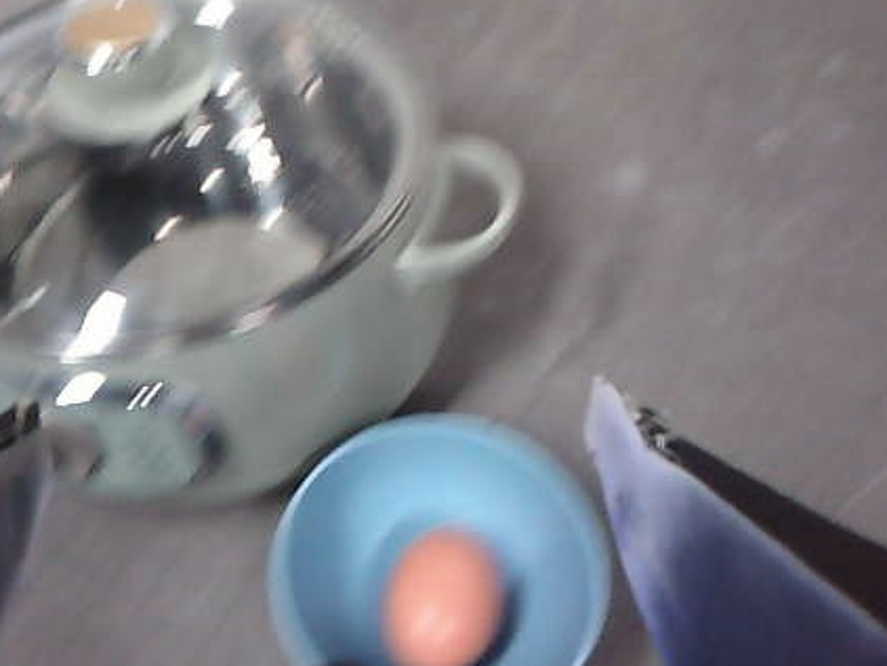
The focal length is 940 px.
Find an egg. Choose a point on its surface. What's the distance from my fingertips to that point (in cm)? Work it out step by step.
Where the fingertips would meet: at (327, 425), depth: about 13.4 cm
Egg: at (444, 599), depth: about 35.7 cm
Ahead = object depth - fingertip depth = 35.7 - 13.4 = 22.3 cm
Right of the fingertips: about 4.4 cm
Down from the fingertips: about 10.9 cm
Total distance = sqrt(ahead^2 + right^2 + down^2) = sqrt(22.3^2 + 4.4^2 + 10.9^2) = 25.2 cm
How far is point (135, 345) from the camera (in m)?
0.333
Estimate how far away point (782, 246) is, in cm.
49.7
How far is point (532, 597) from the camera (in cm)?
37.6
